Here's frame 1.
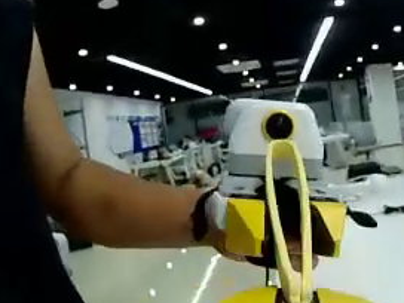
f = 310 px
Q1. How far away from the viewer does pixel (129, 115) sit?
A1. 6.26 m

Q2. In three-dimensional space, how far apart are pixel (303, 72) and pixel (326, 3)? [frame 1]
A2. 1.80 m

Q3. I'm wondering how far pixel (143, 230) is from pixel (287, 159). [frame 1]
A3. 0.22 m

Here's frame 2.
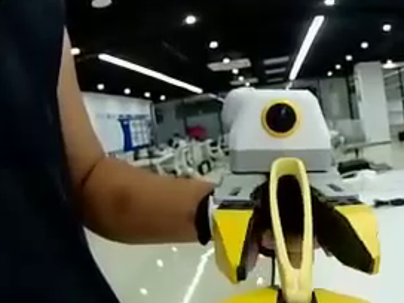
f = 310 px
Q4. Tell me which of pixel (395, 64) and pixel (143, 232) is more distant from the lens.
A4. pixel (395, 64)

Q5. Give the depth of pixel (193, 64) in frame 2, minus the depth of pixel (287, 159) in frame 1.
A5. 5.14 m

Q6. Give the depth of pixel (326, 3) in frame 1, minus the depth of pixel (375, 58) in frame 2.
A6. -0.98 m

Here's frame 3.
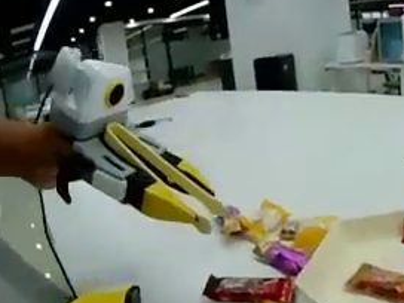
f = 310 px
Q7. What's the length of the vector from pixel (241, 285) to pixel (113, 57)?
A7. 6.28 m

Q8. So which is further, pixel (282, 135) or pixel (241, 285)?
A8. pixel (282, 135)

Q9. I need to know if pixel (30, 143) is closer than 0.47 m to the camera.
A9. yep

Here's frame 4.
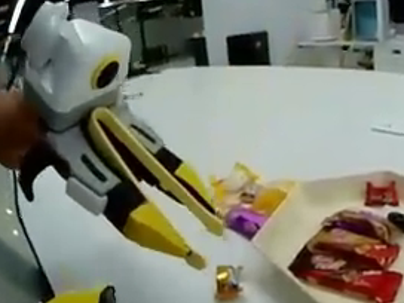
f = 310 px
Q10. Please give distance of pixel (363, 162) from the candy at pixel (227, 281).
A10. 0.29 m

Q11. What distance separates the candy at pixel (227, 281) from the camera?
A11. 0.26 m

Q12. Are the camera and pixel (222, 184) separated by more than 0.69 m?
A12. nope

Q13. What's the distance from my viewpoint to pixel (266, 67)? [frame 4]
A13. 1.44 m

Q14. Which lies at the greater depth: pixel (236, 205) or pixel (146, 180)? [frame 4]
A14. pixel (236, 205)

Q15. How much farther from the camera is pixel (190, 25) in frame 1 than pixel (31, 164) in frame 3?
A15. 3.96 m

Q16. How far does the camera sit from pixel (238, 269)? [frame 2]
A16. 0.12 m

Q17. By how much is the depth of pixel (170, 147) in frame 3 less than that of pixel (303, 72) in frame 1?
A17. 4.32 m

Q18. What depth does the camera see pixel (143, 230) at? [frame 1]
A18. 0.37 m

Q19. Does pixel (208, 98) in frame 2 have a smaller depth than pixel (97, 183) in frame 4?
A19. nope

